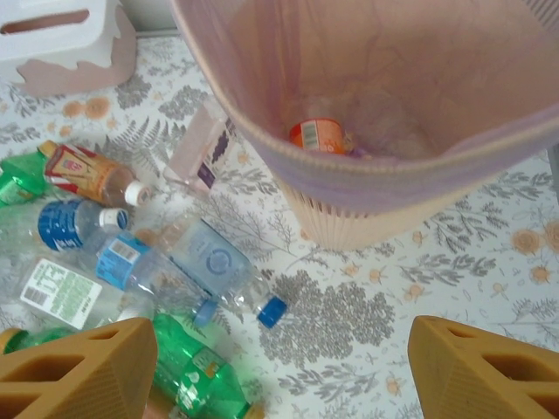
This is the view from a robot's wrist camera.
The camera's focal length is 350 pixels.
Horizontal side of the fingertips where the bin located at column 349, row 229 appears: right
Side of the orange label the gripper is on (as seen in the image): left
In this shot, the vertical image direction of the orange label with respect to the bin located at column 349, row 229 is up.
